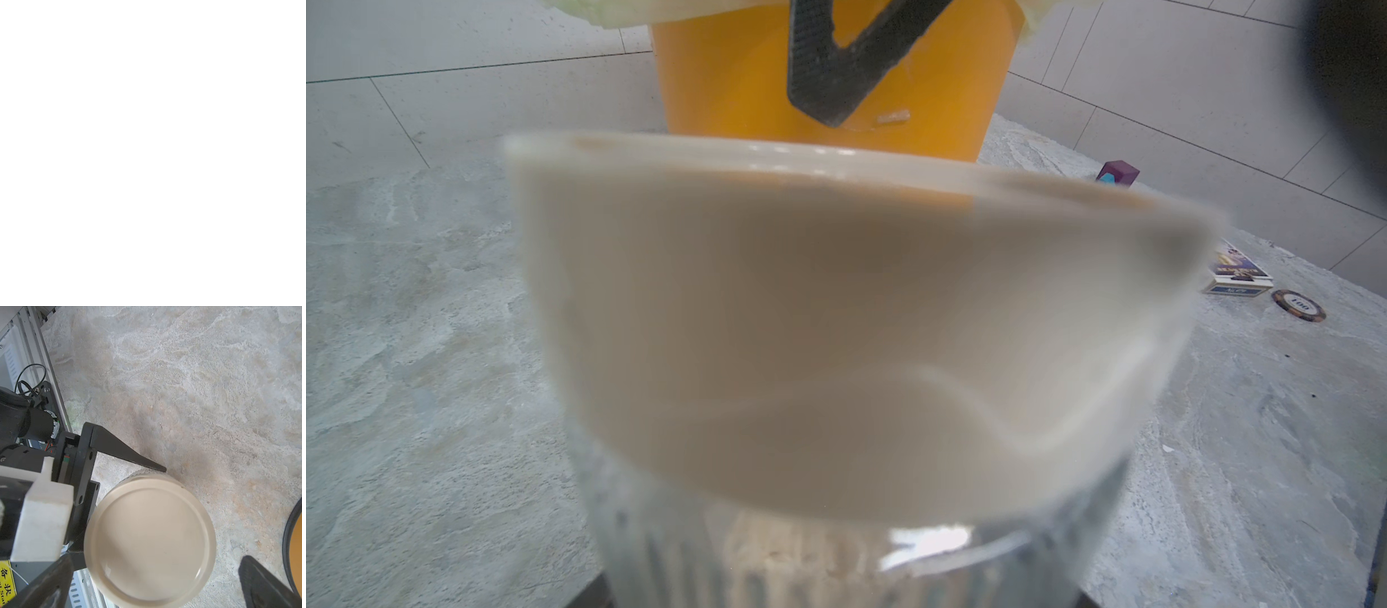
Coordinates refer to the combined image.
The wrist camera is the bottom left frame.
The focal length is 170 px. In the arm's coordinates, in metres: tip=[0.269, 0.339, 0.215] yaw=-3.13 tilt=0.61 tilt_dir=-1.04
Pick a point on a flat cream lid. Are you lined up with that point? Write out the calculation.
Flat cream lid: pixel (149, 539)
Going straight down, the gripper lands at: (165, 550)
Gap right in the picture: about -0.010 m
Gap up in the picture: about 0.007 m
Picture right, in the arm's axes = (cos(yaw), sin(yaw)) = (cos(-3.13), sin(-3.13)) = (-1.000, -0.012)
Picture up, in the arm's axes = (-sin(yaw), cos(yaw)) = (0.012, -1.000)
Move = gap right * picture right + gap up * picture up = -0.010 * (-1.000, -0.012) + 0.007 * (0.012, -1.000) = (0.010, -0.007) m
New position = tip + move = (0.269, 0.339) + (0.010, -0.007) = (0.279, 0.332) m
Length of the move = sqrt(0.010^2 + (-0.007)^2) = 0.012 m
Lined up (within 0.02 m)? 0.012 < 0.02, so yes
